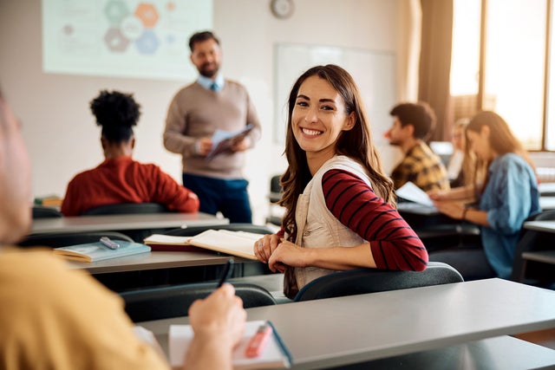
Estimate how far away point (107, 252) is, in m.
1.843
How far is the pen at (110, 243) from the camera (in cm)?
189.7
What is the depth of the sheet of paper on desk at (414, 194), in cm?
325.4
